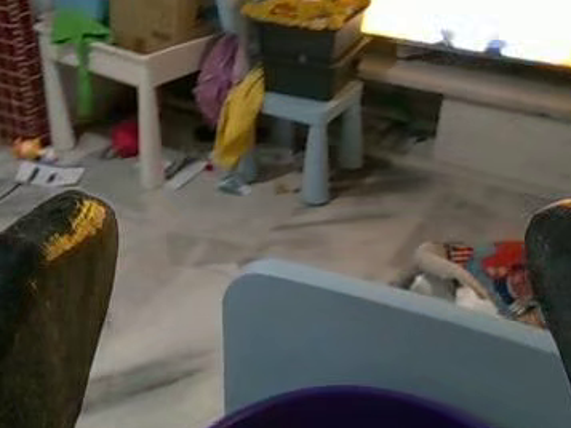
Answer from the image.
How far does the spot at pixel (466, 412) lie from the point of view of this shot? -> 470 millimeters
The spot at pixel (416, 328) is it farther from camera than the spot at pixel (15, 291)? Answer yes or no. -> Yes
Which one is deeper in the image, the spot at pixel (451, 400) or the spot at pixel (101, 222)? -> The spot at pixel (451, 400)
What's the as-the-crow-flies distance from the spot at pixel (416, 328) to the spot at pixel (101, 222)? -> 430 millimeters
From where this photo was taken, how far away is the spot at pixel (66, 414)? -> 80 millimeters
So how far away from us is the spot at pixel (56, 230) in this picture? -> 83 millimeters
